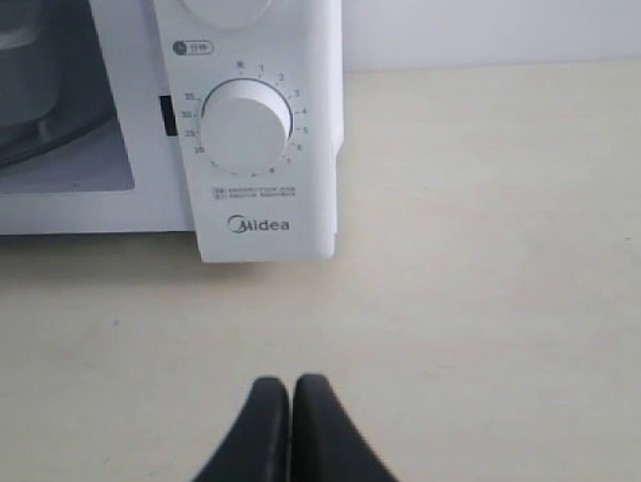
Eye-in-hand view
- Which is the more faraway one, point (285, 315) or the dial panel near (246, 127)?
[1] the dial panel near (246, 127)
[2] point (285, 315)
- 2
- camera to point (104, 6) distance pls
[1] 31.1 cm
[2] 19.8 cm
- 1
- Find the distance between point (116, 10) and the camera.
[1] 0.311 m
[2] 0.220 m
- 1
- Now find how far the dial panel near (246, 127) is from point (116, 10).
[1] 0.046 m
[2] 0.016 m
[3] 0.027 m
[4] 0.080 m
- 4
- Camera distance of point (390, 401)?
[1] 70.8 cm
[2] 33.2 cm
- 2
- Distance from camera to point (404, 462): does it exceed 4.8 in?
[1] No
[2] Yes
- 2
